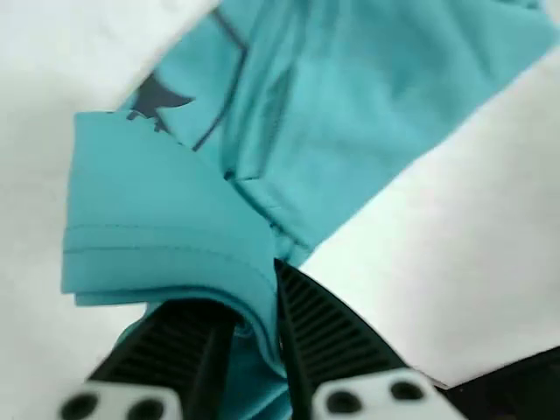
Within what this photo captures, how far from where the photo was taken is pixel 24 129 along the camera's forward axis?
8.18 inches

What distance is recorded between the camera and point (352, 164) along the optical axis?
0.207 meters

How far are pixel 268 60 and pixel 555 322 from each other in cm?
23.6

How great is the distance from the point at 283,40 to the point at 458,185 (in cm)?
11.9

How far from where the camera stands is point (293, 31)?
0.608 ft

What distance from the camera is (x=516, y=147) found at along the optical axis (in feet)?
0.678

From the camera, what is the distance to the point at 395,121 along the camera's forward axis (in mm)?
198

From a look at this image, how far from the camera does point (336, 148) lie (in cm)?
20.3

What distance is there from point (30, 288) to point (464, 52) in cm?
27.7

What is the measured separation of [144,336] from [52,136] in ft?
0.533

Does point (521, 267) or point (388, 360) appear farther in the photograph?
point (521, 267)

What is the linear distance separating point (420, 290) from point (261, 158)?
127mm

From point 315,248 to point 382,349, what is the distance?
143mm

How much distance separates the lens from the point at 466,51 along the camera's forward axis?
18.5cm

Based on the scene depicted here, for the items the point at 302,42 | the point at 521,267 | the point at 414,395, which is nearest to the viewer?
the point at 414,395

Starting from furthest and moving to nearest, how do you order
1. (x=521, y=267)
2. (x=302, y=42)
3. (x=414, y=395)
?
(x=521, y=267) > (x=302, y=42) > (x=414, y=395)

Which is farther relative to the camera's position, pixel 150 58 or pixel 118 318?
pixel 118 318

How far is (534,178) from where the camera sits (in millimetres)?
213

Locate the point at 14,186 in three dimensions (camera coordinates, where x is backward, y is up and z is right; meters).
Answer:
(-0.220, 0.013, -0.147)

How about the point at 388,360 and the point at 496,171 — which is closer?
the point at 388,360

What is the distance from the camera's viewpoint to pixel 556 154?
20.8 centimetres

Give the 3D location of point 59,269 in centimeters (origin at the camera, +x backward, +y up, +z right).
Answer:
(-24.1, -3.6, -13.3)

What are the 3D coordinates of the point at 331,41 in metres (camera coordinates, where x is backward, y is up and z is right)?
(-0.186, 0.079, 0.024)
